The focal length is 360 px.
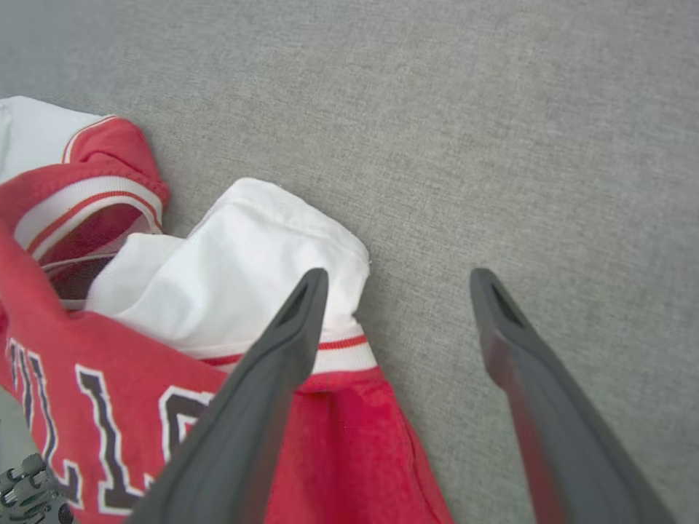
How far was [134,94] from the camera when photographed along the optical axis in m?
0.243

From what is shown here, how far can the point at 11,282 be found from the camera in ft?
0.459

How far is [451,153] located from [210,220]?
114mm

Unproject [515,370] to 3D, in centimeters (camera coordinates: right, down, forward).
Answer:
(3.6, 2.4, 7.3)

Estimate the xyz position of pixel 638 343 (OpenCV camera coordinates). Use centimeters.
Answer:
(11.6, 3.3, 12.8)

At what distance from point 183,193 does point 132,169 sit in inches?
1.08

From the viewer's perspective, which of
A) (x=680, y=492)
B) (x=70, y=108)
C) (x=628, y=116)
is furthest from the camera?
(x=70, y=108)

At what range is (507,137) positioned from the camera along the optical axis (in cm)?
16.2

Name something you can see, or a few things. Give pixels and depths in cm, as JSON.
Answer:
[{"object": "garment", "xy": [112, 379], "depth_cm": 12.6}, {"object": "bunched white sleeve", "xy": [251, 269], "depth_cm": 15.0}]

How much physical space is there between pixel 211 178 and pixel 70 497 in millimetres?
154

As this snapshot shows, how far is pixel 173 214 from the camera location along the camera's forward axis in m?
0.209

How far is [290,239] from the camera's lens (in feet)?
0.502

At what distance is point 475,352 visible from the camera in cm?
14.6

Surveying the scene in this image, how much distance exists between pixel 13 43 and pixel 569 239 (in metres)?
0.449

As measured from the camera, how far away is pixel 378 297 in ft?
0.536

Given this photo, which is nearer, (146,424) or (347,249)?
(146,424)

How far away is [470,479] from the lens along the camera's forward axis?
140mm

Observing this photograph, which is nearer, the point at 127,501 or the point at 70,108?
the point at 127,501
